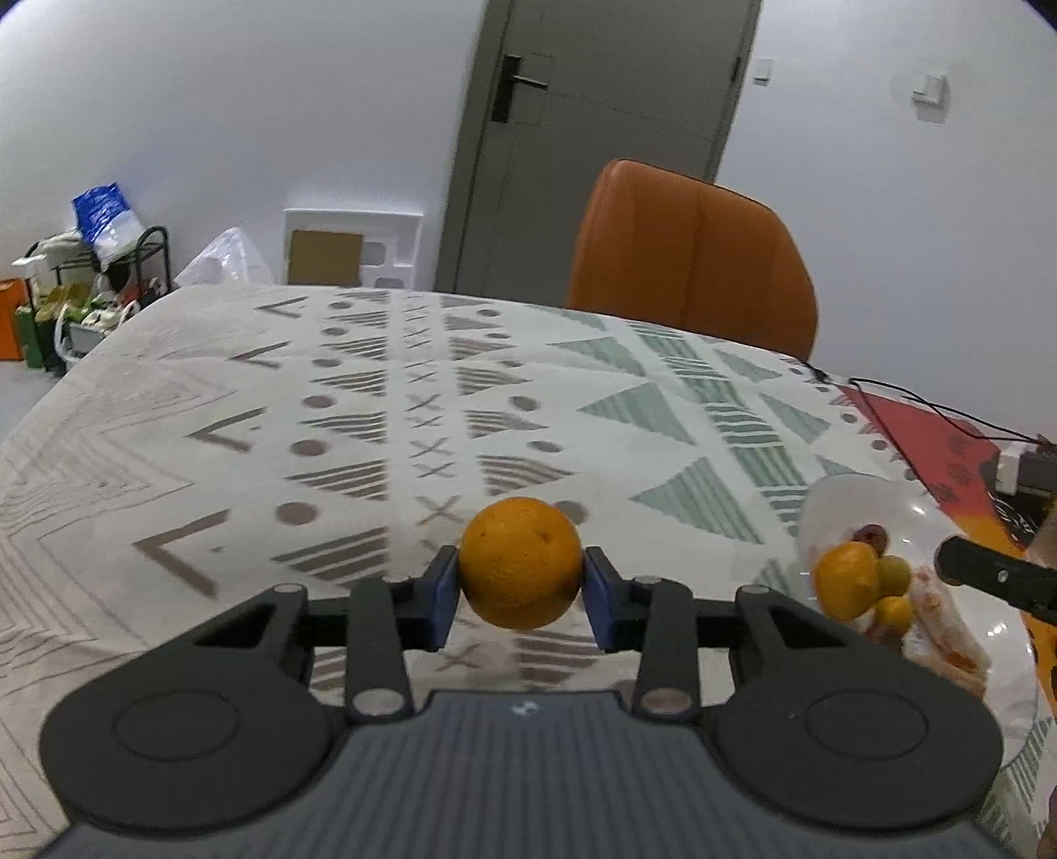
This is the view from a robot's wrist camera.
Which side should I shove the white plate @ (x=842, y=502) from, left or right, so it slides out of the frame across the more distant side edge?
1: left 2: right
2
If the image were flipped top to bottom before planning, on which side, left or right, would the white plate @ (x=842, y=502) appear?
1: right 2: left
1
